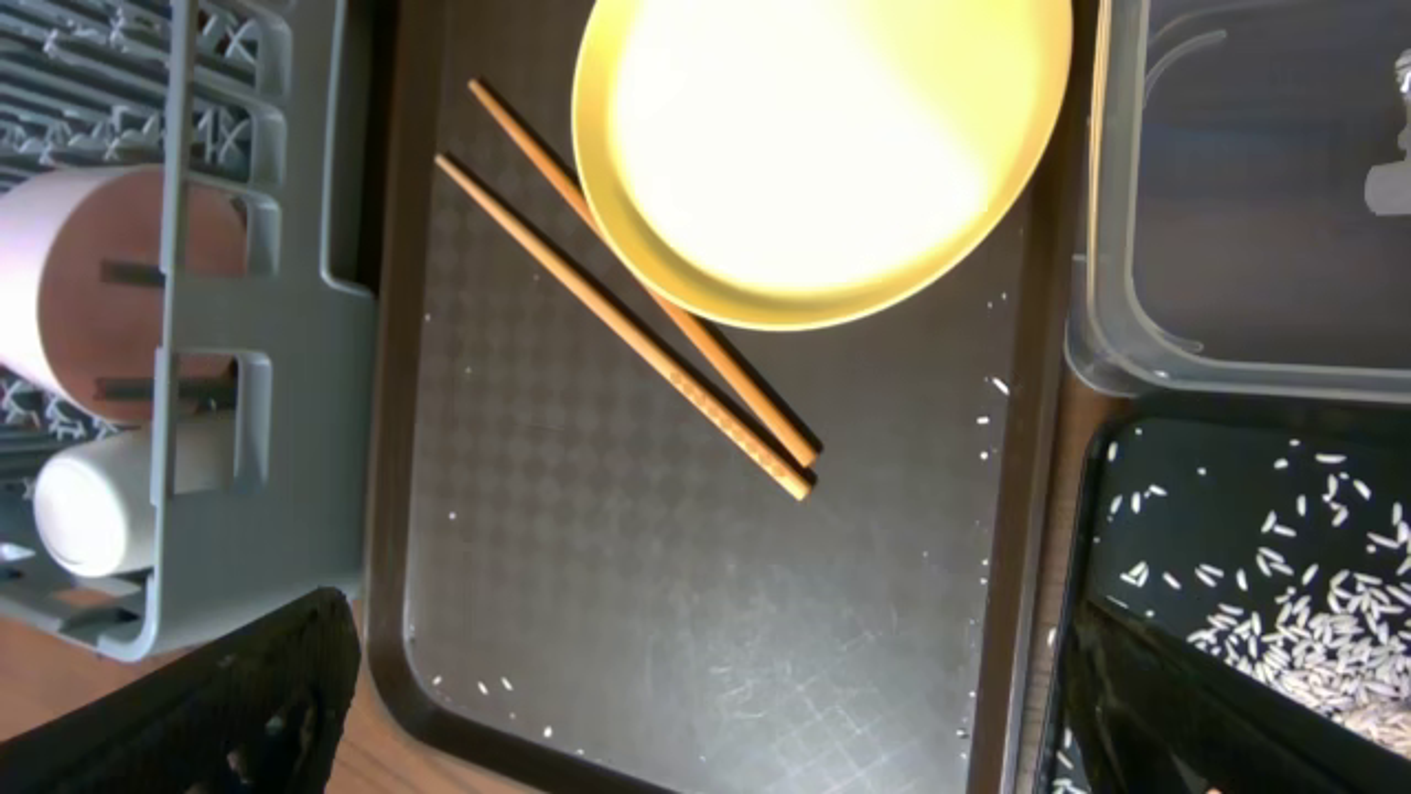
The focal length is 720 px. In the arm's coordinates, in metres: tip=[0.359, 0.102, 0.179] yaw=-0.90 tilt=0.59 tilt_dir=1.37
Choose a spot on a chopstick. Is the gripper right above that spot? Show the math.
Chopstick: pixel (620, 320)
Where the gripper would land: (898, 494)
Gap right in the image ≈ -0.118 m
Gap up in the image ≈ 0.069 m
Image right, in the arm's axes = (cos(yaw), sin(yaw)) = (cos(-0.90), sin(-0.90)) = (0.622, -0.783)
Image up, in the arm's axes = (-sin(yaw), cos(yaw)) = (0.783, 0.622)
Move = gap right × image right + gap up × image up = -0.118 × (0.622, -0.783) + 0.069 × (0.783, 0.622) = (-0.019, 0.135) m
New position = tip + move = (0.359, 0.102) + (-0.019, 0.135) = (0.340, 0.237) m
Length of the move = √((-0.019)² + 0.135²) = 0.136 m
Lined up (within 0.02 m)? 0.136 ≥ 0.02, so no
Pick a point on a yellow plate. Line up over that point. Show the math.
Yellow plate: pixel (810, 133)
Where the gripper would land: (898, 494)
Gap right in the image ≈ -0.033 m
Gap up in the image ≈ 0.139 m
Image right, in the arm's axes = (cos(yaw), sin(yaw)) = (cos(-0.90), sin(-0.90)) = (0.622, -0.783)
Image up, in the arm's axes = (-sin(yaw), cos(yaw)) = (0.783, 0.622)
Move = gap right × image right + gap up × image up = -0.033 × (0.622, -0.783) + 0.139 × (0.783, 0.622) = (0.088, 0.112) m
New position = tip + move = (0.359, 0.102) + (0.088, 0.112) = (0.447, 0.214) m
Length of the move = √(0.088² + 0.112²) = 0.142 m
Lined up before moving (within 0.02 m)? 0.142 ≥ 0.02, so no
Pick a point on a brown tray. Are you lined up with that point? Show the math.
Brown tray: pixel (741, 640)
Where the gripper would land: (898, 494)
Gap right in the image ≈ -0.063 m
Gap up in the image ≈ -0.063 m
Image right, in the arm's axes = (cos(yaw), sin(yaw)) = (cos(-0.90), sin(-0.90)) = (0.622, -0.783)
Image up, in the arm's axes = (-sin(yaw), cos(yaw)) = (0.783, 0.622)
Move = gap right × image right + gap up × image up = -0.063 × (0.622, -0.783) + (-0.063) × (0.783, 0.622) = (-0.089, 0.010) m
New position = tip + move = (0.359, 0.102) + (-0.089, 0.010) = (0.270, 0.112) m
Length of the move = √((-0.089)² + 0.010²) = 0.090 m
Lined up (within 0.02 m)? 0.090 ≥ 0.02, so no
